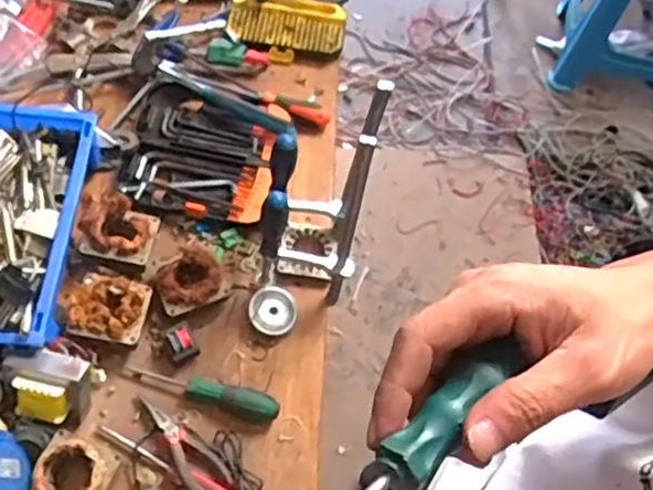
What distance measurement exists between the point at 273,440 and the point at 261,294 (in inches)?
7.10

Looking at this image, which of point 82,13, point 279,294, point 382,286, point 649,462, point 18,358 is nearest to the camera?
point 649,462

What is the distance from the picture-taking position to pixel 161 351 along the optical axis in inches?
33.41

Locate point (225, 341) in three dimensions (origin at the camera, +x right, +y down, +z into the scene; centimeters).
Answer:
(-12.7, 12.1, 86.8)

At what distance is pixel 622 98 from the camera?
2.205 metres

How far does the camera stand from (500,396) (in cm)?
25.5

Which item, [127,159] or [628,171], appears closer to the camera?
[127,159]

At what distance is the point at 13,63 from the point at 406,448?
3.234 feet

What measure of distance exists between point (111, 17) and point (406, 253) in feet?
3.217

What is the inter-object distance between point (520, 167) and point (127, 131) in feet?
4.204

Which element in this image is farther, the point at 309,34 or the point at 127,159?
the point at 309,34

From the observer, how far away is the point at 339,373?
162.4cm

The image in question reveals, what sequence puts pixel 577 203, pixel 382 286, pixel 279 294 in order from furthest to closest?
pixel 577 203 > pixel 382 286 > pixel 279 294

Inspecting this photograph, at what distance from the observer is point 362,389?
1623 millimetres

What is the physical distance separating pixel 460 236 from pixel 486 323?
1.588 m

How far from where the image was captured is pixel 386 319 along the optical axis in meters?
1.710

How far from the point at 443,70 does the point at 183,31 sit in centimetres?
134.6

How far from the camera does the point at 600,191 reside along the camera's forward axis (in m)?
2.046

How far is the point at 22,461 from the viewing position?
731mm

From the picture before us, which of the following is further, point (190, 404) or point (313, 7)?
point (313, 7)

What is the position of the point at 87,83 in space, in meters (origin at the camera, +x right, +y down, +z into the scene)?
(-0.358, -0.242, 1.035)

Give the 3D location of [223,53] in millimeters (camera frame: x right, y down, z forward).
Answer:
(-160, -297, 1069)

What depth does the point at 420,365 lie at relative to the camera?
26.0 cm
